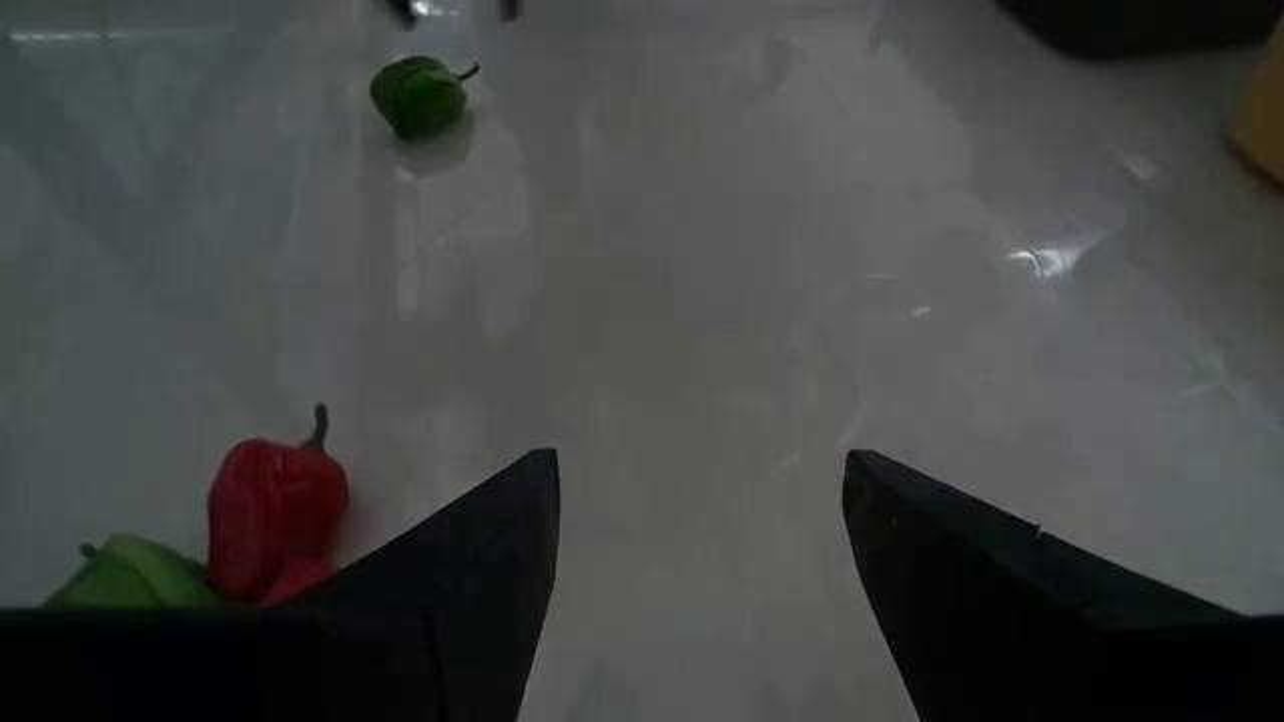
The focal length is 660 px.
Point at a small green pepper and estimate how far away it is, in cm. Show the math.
Location: (416, 89)
Opposite edges: (412, 138), (428, 59)
Apparent span = √((428 − 412)² + (138 − 59)²) = 81 px
Physical span ≈ 3.0 cm
Depth = focal length × physical span / apparent span = 660 × 3.0 / 81 = 24.4 cm
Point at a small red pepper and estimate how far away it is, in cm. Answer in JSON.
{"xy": [277, 492], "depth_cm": 14.6}
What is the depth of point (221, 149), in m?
0.257
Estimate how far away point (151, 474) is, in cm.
17.4
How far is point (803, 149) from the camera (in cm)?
25.5
